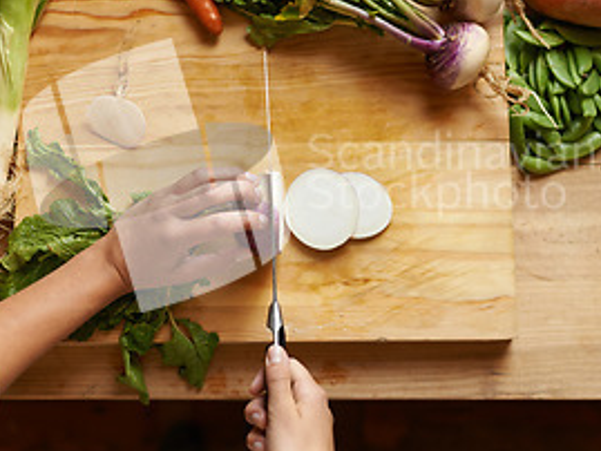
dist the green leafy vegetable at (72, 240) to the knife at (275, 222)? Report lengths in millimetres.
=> Roughly 170 millimeters.
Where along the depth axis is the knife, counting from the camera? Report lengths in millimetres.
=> Roughly 847 millimeters.
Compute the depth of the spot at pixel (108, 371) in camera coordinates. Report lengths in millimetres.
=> Roughly 879 millimeters.
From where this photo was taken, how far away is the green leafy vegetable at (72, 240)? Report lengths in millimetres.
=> Roughly 846 millimeters.
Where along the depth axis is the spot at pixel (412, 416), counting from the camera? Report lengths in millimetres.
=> Roughly 1091 millimeters.
